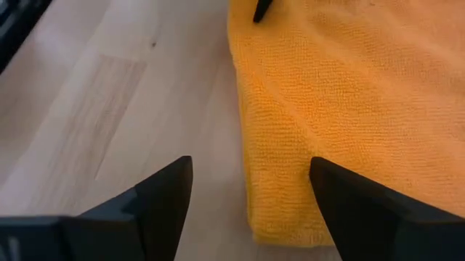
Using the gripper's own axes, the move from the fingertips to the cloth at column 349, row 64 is 6.1 centimeters to the right, 4.3 centimeters up and 5.4 centimeters forward.
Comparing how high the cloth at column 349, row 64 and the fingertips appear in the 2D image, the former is higher.
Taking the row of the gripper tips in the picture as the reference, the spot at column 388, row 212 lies below it.
